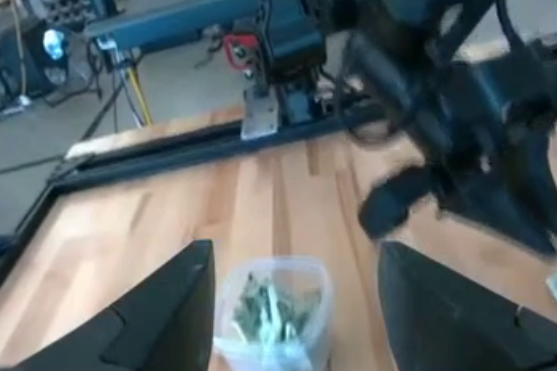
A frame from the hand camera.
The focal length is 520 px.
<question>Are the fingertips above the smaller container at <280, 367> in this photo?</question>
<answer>yes</answer>
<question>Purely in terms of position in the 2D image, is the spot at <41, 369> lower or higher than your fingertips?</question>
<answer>lower</answer>
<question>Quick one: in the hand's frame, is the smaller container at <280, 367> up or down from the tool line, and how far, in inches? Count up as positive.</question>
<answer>-7.2</answer>
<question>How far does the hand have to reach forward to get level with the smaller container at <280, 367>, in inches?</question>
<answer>7.2</answer>
